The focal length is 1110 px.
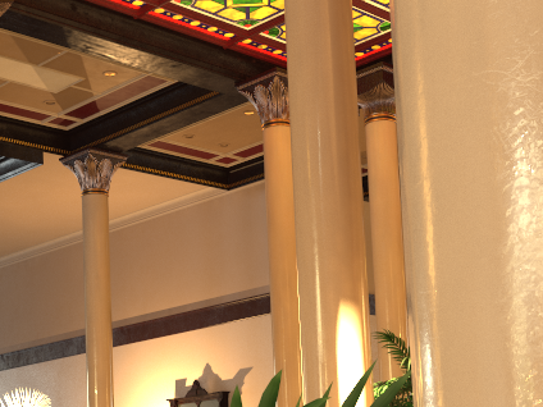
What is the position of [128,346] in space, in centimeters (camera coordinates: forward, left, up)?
(1970, 250, -254)

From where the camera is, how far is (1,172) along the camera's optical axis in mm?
16185

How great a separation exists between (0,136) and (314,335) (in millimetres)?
9981

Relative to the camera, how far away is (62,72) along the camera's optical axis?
13.2 metres

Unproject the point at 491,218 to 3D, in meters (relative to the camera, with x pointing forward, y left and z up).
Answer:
(0.73, -0.14, -0.01)

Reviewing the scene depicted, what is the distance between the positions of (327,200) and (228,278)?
1271 cm

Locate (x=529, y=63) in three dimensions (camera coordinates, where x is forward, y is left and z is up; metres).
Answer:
(0.73, -0.16, 0.09)

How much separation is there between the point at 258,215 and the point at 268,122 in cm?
522

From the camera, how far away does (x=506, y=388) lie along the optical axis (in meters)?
0.70

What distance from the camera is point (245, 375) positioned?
17.5m

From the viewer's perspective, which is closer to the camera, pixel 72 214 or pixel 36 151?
pixel 36 151

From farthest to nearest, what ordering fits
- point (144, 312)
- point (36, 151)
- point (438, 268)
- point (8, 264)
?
1. point (8, 264)
2. point (144, 312)
3. point (36, 151)
4. point (438, 268)

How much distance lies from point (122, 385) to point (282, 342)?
26.9 feet

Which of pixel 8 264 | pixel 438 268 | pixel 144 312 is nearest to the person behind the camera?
pixel 438 268

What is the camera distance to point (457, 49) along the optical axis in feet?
2.53

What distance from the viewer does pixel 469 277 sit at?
74 centimetres

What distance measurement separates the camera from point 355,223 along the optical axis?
555cm

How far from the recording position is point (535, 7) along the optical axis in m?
0.73

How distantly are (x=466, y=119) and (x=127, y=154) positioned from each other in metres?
15.4

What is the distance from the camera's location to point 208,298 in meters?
18.4

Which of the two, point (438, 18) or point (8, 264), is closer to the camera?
point (438, 18)

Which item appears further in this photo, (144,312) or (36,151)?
(144,312)

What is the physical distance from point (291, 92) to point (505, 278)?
5.11 m
